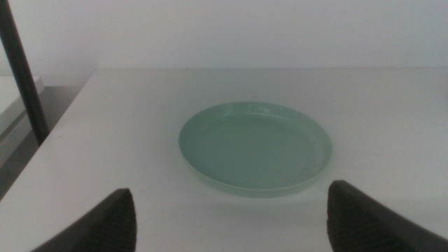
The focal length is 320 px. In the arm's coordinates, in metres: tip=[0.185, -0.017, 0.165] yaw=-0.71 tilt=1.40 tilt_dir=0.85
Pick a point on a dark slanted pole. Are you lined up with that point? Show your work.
Dark slanted pole: at (22, 70)
Where the gripper would land if it went straight down: below the picture
Gap right in the picture ≈ -0.235 m
Gap up in the picture ≈ 0.269 m
Picture right, in the arm's axes = (cos(yaw), sin(yaw)) = (cos(-0.71), sin(-0.71)) = (0.758, -0.652)
Picture up, in the arm's axes = (-sin(yaw), cos(yaw)) = (0.652, 0.758)
Move = gap right * picture right + gap up * picture up = -0.235 * (0.758, -0.652) + 0.269 * (0.652, 0.758) = (-0.003, 0.357) m
New position = tip + move = (0.185, -0.017) + (-0.003, 0.357) = (0.182, 0.340) m
Length of the move = sqrt((-0.003)^2 + 0.357^2) = 0.357 m
Lined up (within 0.02 m)? 0.357 >= 0.02, so no
